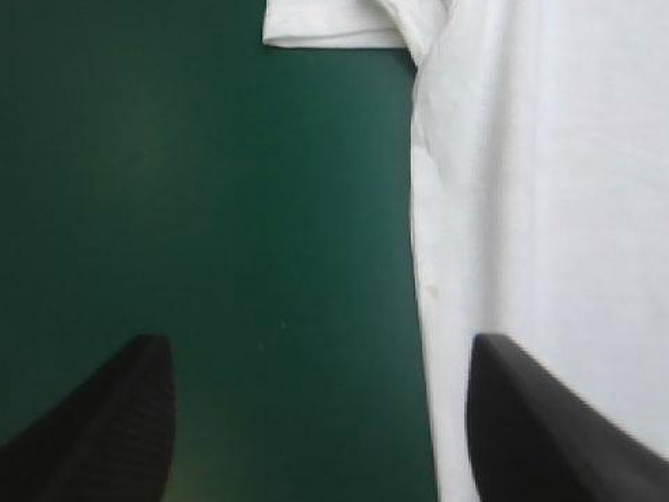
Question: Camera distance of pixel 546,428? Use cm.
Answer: 8.8

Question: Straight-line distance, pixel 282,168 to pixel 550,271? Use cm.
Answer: 12.7

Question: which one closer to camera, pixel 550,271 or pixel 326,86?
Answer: pixel 550,271

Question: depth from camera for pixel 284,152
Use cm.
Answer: 32.6

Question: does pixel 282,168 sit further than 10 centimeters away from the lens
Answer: yes

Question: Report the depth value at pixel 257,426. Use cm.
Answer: 29.8

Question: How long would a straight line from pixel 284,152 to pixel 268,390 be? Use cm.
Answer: 11.0

